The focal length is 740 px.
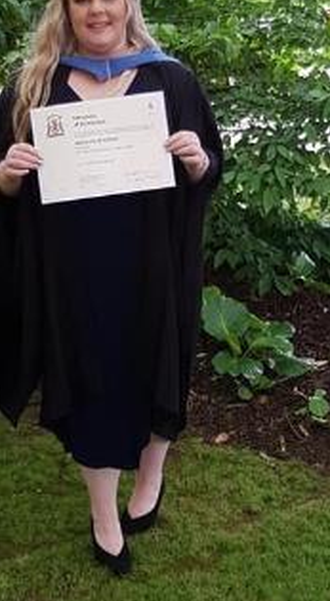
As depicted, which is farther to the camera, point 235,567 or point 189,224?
point 235,567

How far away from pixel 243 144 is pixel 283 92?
335 millimetres

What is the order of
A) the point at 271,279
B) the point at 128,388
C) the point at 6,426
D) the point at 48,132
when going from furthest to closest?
the point at 271,279
the point at 6,426
the point at 128,388
the point at 48,132

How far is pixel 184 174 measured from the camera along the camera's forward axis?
206 centimetres

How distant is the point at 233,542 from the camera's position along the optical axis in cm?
270

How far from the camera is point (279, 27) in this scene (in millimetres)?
3616

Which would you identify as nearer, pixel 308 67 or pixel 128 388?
pixel 128 388

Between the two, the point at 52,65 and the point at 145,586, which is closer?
the point at 52,65

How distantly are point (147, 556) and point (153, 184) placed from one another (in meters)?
1.36

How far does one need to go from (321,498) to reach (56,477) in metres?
1.04

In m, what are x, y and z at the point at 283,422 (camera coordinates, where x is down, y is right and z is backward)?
(0.53, 0.52, -3.35)

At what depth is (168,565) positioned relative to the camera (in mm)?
2597

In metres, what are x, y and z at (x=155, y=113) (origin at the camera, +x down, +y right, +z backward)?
(-0.49, -0.02, -1.90)

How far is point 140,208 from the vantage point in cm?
206

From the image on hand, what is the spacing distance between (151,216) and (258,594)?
1.30m

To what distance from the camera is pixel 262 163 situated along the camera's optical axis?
3439 mm

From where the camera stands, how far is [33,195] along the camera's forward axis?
2.03m

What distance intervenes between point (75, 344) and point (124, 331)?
15 centimetres

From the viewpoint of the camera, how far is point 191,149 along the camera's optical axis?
1951mm

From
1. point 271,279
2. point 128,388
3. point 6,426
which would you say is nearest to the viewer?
point 128,388

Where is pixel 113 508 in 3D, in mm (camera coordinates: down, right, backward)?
(678, -170, -2495)

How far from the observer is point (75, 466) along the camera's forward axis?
3107mm

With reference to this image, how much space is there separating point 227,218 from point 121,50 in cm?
195
